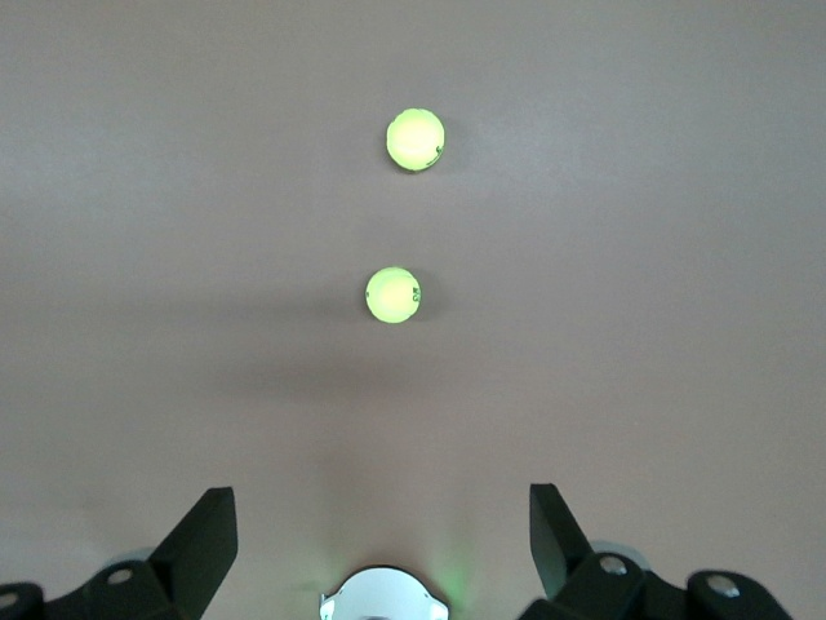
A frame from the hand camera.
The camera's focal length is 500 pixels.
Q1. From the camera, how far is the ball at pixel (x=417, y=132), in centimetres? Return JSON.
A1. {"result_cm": 55.4}

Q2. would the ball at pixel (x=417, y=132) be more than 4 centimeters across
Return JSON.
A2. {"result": true}

